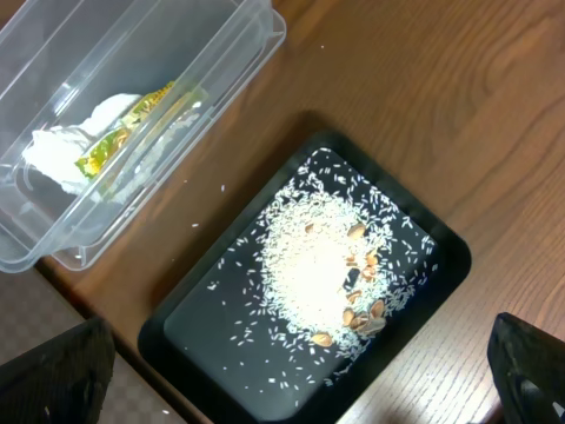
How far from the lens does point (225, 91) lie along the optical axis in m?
0.38

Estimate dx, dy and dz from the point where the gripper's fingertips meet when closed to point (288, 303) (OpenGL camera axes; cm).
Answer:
(0.4, -5.5, -28.1)

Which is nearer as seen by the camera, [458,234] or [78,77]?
[458,234]

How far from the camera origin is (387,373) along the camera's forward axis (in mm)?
372

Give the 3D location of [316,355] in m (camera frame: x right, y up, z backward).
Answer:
(0.033, -0.140, -0.374)

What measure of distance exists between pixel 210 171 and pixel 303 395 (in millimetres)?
240

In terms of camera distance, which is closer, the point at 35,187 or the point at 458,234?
the point at 458,234

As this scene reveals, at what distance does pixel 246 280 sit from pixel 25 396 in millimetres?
311

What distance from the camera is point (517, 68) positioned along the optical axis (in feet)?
1.21

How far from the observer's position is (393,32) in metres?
0.38

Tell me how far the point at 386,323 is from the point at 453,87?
24.1 cm

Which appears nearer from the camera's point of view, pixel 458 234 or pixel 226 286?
pixel 458 234

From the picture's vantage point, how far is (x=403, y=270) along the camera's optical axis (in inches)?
14.52

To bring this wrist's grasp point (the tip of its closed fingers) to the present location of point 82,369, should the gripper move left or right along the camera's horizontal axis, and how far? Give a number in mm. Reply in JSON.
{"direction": "left", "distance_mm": 47}

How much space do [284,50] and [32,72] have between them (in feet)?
0.75

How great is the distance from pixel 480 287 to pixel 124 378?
0.36 metres

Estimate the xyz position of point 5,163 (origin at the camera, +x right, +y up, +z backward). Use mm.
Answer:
(-269, 48, -376)

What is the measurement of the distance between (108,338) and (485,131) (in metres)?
0.38

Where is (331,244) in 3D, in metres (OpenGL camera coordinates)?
(0.048, -0.032, -0.374)

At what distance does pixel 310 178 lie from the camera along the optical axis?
14.81 inches

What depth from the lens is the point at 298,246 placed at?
1.233 feet

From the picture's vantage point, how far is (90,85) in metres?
0.39

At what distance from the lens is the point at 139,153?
0.35 m

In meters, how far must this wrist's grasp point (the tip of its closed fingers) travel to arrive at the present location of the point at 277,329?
0.29

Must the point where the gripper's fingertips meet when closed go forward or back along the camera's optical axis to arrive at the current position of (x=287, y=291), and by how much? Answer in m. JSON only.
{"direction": "forward", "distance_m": 0.281}
